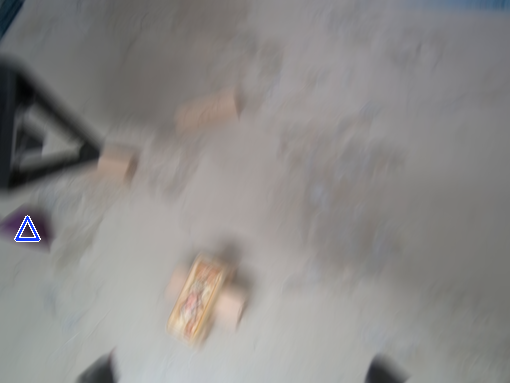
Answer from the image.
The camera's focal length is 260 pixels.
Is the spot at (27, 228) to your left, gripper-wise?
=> Yes
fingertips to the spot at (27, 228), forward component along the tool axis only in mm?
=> 207 mm
